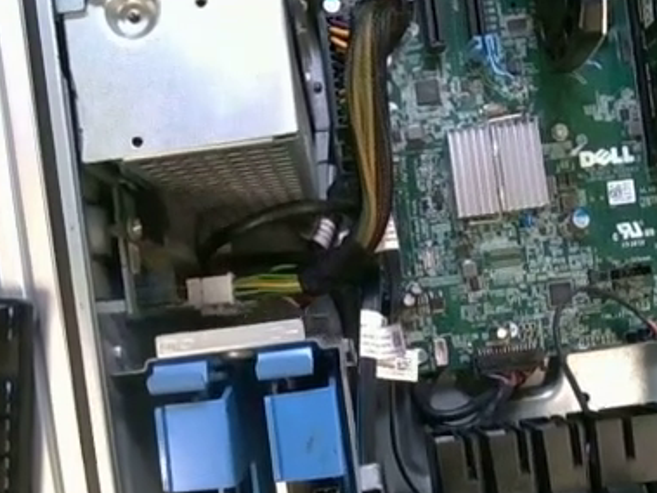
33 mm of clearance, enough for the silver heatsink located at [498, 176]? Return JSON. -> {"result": false}
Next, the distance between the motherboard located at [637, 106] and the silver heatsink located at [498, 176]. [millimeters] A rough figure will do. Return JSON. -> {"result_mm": 79}
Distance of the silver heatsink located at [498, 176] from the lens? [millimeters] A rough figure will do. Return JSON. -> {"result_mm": 329}
